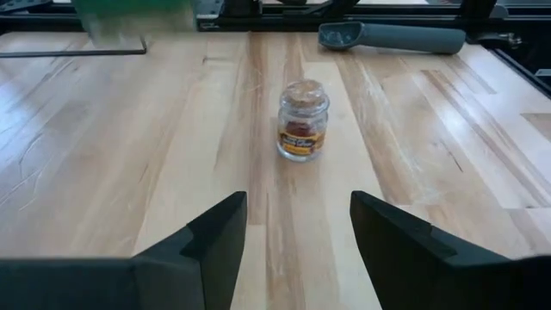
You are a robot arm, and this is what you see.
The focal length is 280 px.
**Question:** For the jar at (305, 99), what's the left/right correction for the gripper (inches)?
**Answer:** right 0.4 in

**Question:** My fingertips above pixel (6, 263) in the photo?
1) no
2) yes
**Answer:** 2)

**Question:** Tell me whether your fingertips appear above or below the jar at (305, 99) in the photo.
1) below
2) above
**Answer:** 1)

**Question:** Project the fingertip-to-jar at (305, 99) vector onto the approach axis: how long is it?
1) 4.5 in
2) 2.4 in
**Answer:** 1)

